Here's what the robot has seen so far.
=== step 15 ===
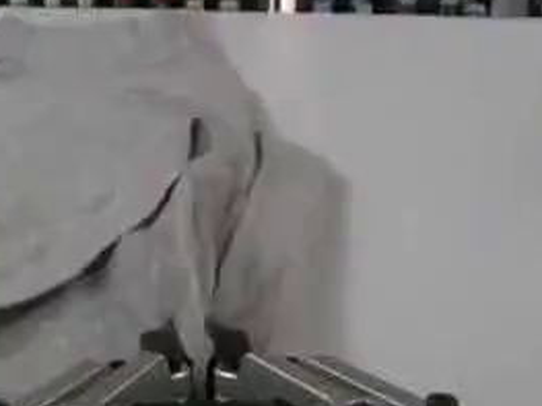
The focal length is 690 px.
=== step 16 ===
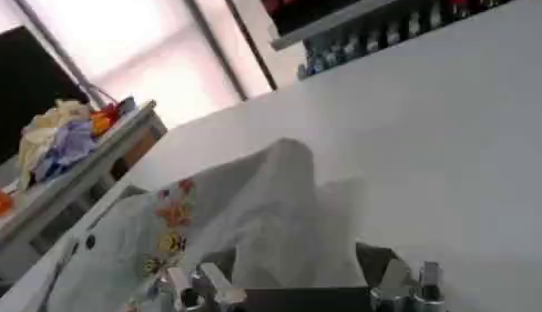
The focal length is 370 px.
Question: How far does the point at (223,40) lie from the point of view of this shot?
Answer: 2184 millimeters.

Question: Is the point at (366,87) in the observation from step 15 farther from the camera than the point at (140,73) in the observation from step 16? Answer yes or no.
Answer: No.

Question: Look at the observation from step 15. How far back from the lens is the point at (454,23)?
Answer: 611 millimeters.

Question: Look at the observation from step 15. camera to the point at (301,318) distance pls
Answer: 279 millimeters.

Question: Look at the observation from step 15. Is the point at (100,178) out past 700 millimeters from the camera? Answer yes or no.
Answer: No.

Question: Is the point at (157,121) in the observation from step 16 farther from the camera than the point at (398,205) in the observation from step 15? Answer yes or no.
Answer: Yes.

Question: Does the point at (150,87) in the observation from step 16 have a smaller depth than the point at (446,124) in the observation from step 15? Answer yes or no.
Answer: No.

